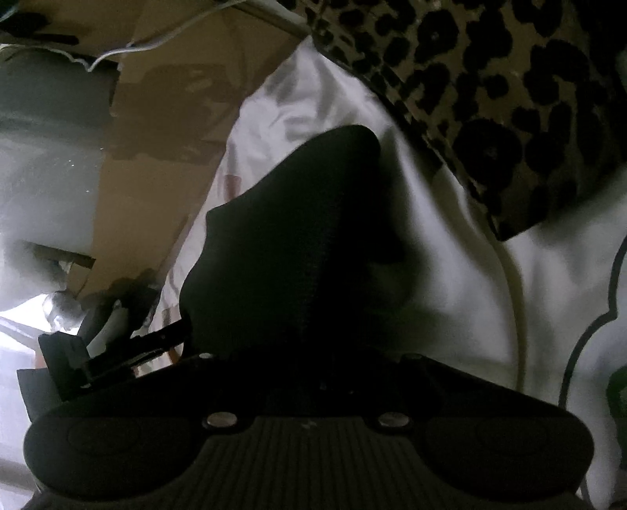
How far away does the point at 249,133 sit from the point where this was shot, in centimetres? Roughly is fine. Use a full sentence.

From where the picture was taken, the point at 249,133 is about 32 centimetres away.

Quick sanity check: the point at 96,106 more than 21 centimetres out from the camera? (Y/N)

Y.

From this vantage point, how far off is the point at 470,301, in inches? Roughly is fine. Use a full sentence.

Relative to the camera, the point at 470,301 sits at a depth of 4 inches.

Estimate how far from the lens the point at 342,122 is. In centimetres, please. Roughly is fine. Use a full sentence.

The distance between the lens and the point at 342,122 is 20 centimetres.

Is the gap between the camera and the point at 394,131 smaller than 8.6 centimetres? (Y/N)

N.

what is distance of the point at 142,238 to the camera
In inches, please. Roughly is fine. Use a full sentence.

The point at 142,238 is at a depth of 25 inches.

